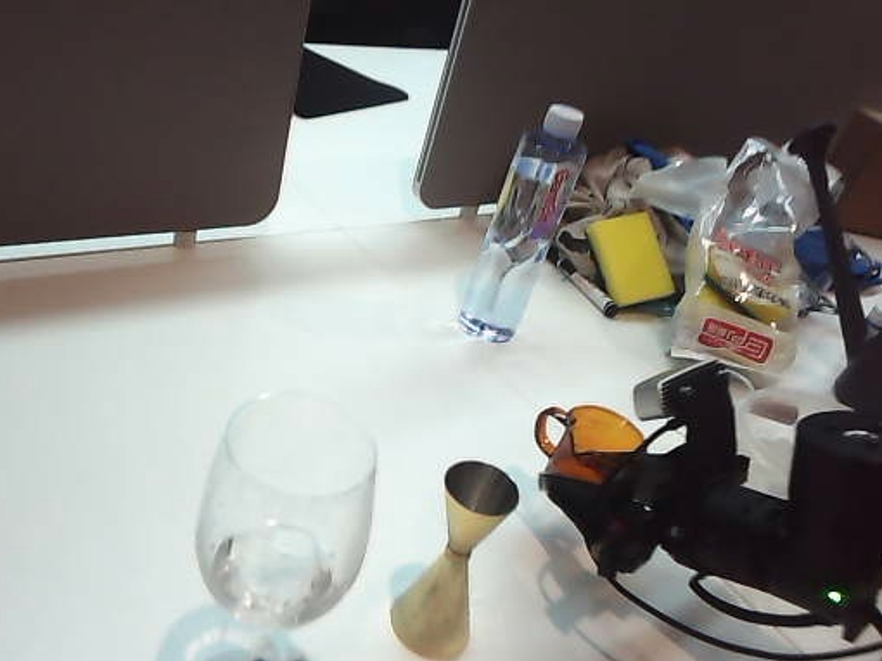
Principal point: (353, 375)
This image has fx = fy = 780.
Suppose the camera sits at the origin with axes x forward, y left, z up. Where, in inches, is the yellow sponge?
(35.7, -12.4, 5.4)
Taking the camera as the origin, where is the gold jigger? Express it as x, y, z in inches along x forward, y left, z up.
(19.1, -1.8, -5.8)
